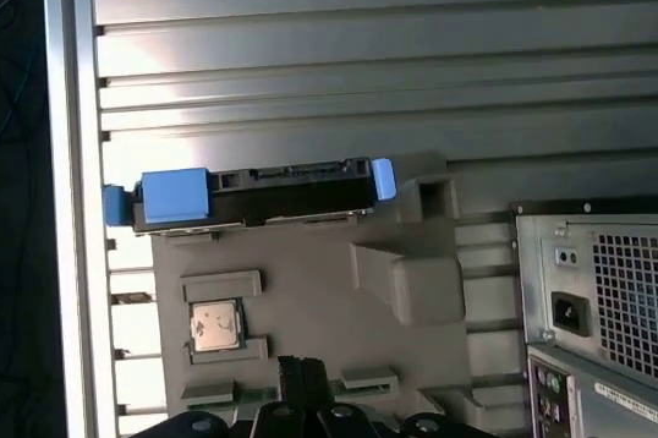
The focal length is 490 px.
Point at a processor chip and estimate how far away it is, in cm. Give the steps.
Pixel: (215, 324)
Edges: (190, 328), (244, 323)
Size in the image = sqrt((244 - 190)**2 + (328 - 323)**2) = 54 px
Actual size ~ 3.8 cm
Distance from the camera = focal length * actual size / size in the image = 490 * 3.8 / 54 = 34.5 cm
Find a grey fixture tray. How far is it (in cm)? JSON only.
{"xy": [303, 275], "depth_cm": 34.6}
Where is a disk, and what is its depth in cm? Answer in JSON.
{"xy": [268, 195], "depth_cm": 20.0}
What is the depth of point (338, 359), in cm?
34.5
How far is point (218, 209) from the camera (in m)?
0.200
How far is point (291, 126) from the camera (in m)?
0.358
